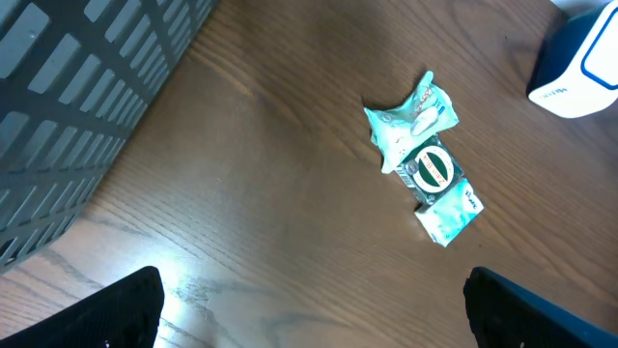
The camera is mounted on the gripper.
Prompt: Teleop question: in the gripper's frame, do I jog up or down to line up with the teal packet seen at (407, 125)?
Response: down

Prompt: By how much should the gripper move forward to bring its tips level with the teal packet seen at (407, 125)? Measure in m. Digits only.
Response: 0.271

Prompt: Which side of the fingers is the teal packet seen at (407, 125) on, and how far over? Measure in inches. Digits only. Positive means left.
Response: -4.2

